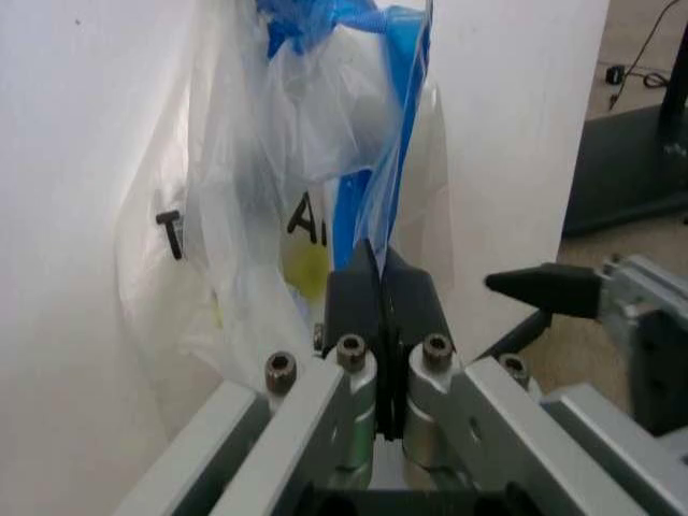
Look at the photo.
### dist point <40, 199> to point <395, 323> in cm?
About 28.4 cm

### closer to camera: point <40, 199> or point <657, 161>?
Point <40, 199>

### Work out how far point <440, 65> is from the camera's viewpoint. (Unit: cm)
About 38.8 cm

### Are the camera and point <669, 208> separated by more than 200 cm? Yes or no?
No

